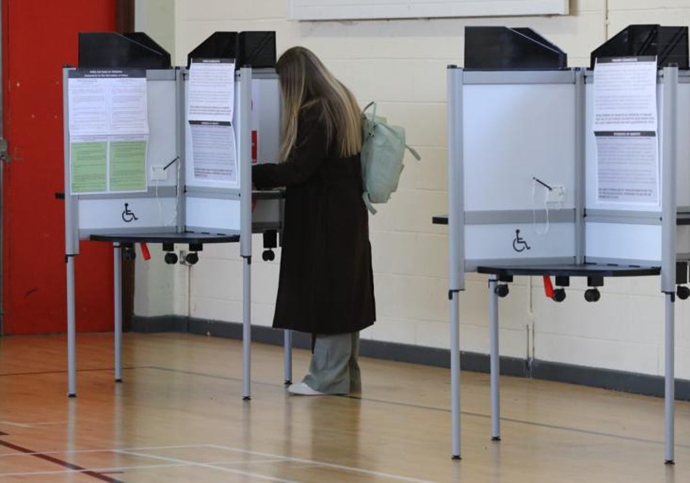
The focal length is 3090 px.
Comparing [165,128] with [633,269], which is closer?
[633,269]

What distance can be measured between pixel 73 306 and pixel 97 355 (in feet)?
8.57

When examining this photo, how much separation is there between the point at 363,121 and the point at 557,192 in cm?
221

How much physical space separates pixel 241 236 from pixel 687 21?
205 centimetres

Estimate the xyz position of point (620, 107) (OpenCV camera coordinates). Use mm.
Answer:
(931, -454, 10453)

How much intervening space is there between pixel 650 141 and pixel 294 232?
291 centimetres

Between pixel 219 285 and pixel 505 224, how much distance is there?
6.69 meters

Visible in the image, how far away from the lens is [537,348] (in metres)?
14.2

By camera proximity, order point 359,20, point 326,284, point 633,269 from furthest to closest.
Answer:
point 359,20 → point 326,284 → point 633,269

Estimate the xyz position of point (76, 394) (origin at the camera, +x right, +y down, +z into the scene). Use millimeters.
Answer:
(-1140, 647, 13102)

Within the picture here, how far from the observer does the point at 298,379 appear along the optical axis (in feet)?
46.8

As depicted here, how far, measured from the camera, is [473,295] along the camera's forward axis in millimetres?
14672

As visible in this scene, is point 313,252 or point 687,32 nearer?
point 687,32

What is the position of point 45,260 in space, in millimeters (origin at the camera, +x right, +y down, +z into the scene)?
(-1647, 103, 16969)

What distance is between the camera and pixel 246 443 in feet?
36.2

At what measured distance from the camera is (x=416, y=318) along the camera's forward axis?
600 inches

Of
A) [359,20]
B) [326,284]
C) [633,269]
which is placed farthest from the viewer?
[359,20]

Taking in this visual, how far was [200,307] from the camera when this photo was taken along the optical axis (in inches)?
686

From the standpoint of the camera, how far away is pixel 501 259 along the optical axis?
34.8 feet

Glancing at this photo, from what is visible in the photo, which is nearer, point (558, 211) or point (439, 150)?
point (558, 211)

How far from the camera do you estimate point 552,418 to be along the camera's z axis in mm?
12195

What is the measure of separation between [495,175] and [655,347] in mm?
2905

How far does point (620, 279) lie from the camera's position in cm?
1352
